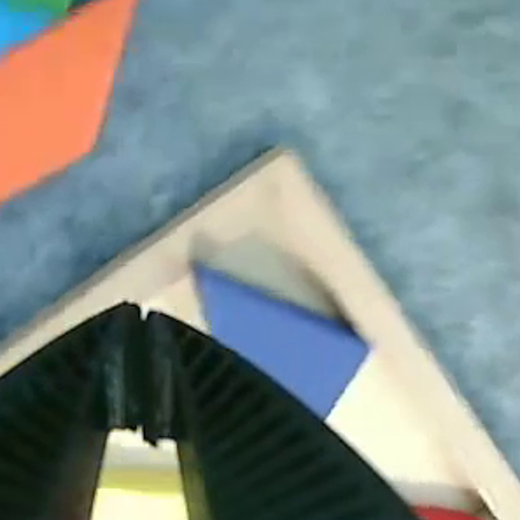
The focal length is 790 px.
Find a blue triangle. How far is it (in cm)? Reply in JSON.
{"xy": [291, 342], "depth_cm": 18.1}
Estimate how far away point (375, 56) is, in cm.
17.5
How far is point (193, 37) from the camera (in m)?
0.171
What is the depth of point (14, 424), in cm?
9.7
